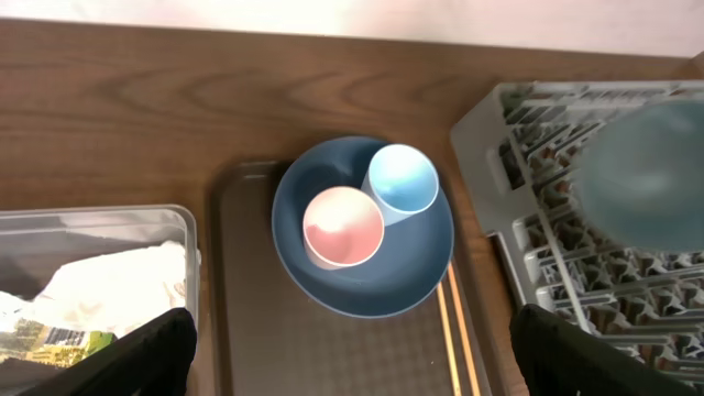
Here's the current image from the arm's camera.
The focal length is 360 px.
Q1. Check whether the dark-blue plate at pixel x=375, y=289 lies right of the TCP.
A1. yes

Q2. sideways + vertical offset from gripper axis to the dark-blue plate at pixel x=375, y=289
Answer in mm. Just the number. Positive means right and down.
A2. (24, 195)

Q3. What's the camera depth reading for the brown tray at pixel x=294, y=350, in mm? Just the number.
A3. 364

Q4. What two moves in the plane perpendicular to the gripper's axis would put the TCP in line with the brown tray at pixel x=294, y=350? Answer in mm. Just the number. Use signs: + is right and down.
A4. (-61, 227)

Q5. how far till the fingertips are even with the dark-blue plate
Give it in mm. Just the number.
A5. 244

